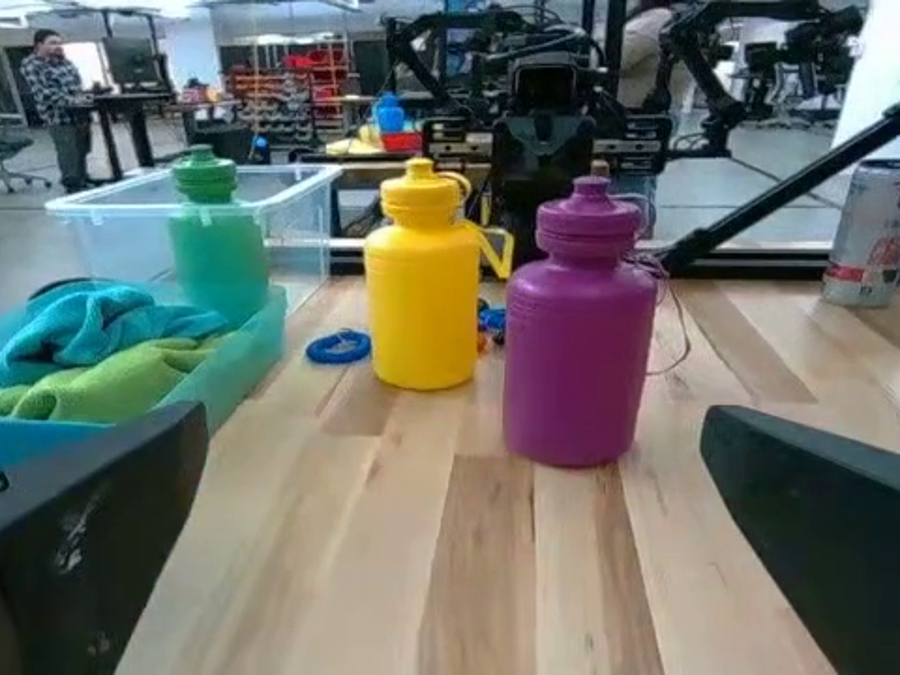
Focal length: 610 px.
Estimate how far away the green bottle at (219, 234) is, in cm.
56.9
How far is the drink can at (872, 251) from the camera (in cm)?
60.6
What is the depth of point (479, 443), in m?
0.43
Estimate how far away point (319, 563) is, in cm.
33.3
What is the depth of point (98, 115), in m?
3.79
